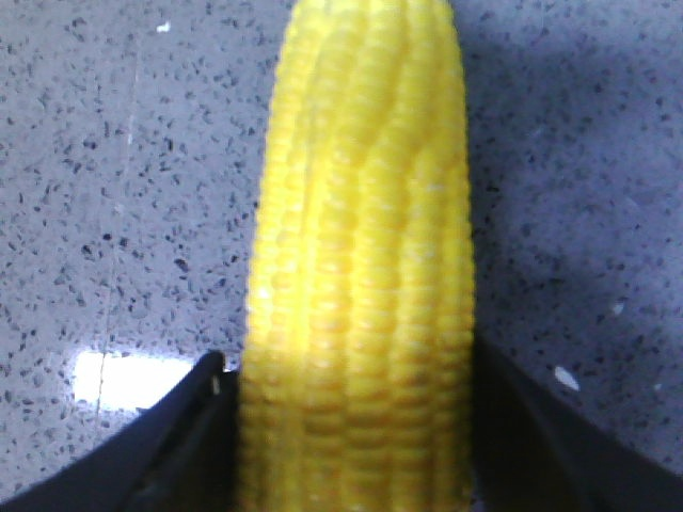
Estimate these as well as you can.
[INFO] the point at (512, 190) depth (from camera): 5.6 inches
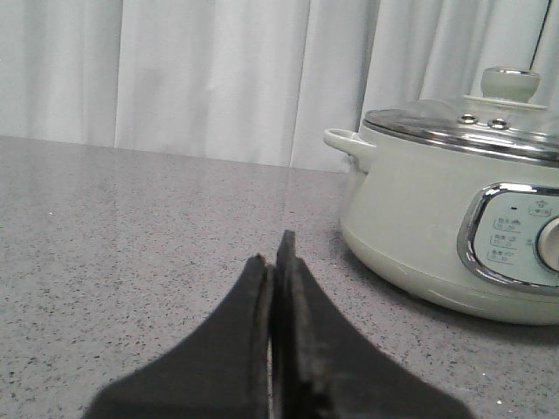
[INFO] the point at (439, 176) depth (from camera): 12.3 inches
